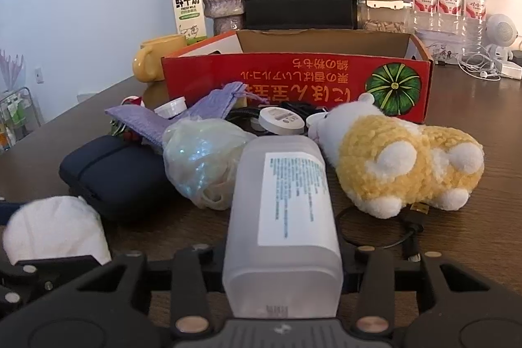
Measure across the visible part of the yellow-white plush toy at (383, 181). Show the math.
Actual size ≈ 6.2 cm
Opposite edges: (370, 214), (407, 121)
Size in the image = √((407 − 370)² + (214 − 121)²) = 100 px
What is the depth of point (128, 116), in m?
0.243
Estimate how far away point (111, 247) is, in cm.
18.1
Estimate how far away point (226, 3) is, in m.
0.674
